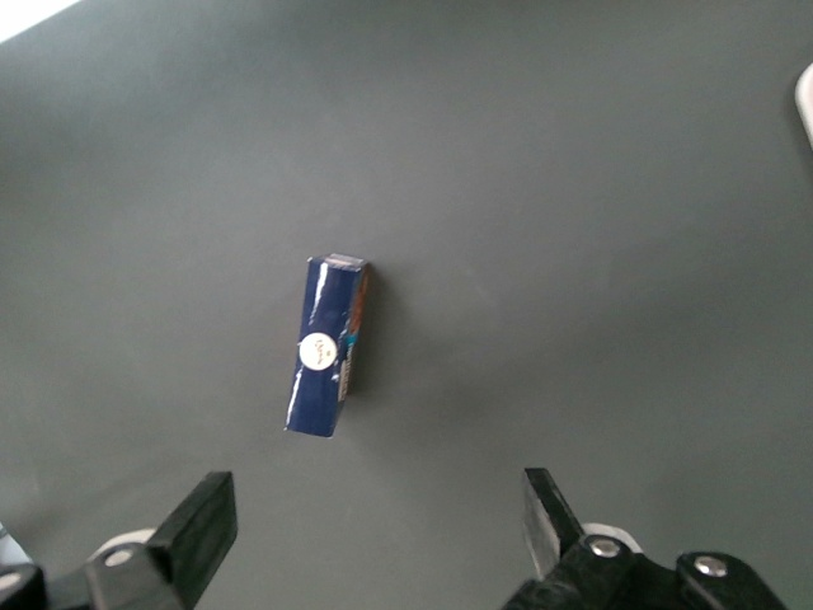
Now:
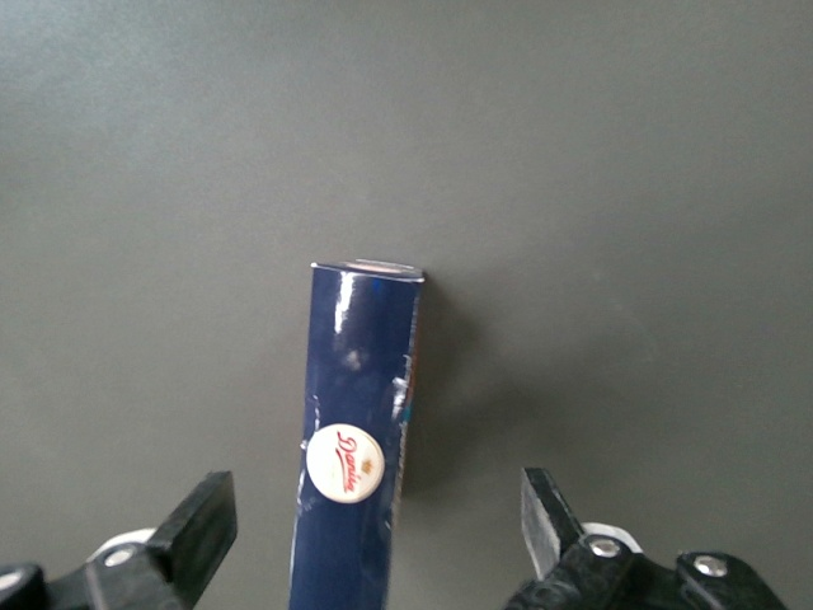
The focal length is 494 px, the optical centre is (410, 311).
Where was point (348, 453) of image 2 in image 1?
[320, 346]
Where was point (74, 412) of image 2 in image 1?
[155, 333]
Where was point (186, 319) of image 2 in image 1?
[227, 282]
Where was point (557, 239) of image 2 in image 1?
[446, 249]
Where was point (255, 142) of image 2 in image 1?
[276, 181]
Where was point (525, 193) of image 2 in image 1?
[429, 222]
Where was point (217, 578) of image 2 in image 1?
[236, 440]
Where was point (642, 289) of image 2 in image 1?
[494, 281]
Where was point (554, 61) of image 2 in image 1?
[449, 148]
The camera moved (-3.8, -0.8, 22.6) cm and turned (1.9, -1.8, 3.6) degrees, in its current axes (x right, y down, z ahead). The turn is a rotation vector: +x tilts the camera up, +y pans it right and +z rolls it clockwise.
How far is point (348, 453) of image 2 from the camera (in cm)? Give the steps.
Match in image 1: (320, 346)
Lens distortion: small
Corrected for the turn = (320, 346) rotated by (-1.9, 1.8, -3.6) degrees = (339, 367)
Parallax in y = 367 − 453 = -86 px
Pixels from centre = 367 − 311 = 56 px
Depth = (focal length × move down − pixels from centre × move ahead) ÷ parallax = (494 × (-0.8) − 56 × 22.6) ÷ (-86) = (-395.2 − 1265.6) ÷ (-86) = -1660.8 ÷ (-86) = 19.3 cm
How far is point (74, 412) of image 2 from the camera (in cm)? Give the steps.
Match in image 1: (155, 333)
Lens distortion: small
Corrected for the turn = (155, 333) rotated by (-1.9, 1.8, -3.6) degrees = (176, 364)
Parallax in x = 176 − 74 = 102 px
Pixels from centre = 176 − 410 = -234 px
Depth = (focal length × move right − pixels from centre × move ahead) ÷ parallax = (494 × (-3.8) − (-234) × 22.6) ÷ 102 = (-1877.2 − (-5288.4)) ÷ 102 = 3411.2 ÷ 102 = 33.4 cm
